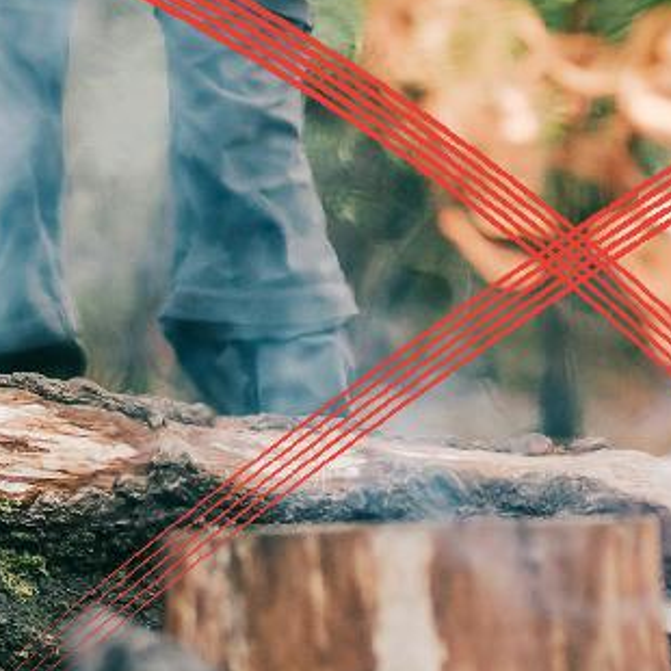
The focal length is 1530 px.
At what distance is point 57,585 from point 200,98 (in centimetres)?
102

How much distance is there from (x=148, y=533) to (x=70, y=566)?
17cm

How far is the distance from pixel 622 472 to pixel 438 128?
2.64ft

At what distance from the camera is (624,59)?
3.34 m

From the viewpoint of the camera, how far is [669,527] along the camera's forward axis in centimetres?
298

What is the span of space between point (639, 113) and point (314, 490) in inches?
43.8

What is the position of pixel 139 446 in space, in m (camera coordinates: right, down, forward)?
(-0.38, 0.22, 2.97)

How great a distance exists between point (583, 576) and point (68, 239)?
128 cm

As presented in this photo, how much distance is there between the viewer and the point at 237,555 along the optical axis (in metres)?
2.53

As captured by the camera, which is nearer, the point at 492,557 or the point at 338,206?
the point at 492,557

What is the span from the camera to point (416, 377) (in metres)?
3.20

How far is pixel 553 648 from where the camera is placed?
2442mm

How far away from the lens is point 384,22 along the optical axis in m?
3.24

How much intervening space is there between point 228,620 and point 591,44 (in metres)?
1.55

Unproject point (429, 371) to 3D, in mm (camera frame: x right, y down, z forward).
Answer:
(196, 74, 3215)

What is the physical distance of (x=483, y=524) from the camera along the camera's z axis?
2490 mm

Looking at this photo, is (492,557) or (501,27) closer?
(492,557)

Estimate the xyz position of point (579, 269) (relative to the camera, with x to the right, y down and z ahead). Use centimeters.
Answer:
(52, -14, 326)

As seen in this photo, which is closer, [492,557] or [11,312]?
[492,557]

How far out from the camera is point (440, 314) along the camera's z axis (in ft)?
10.6

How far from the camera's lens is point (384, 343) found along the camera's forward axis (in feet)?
10.5
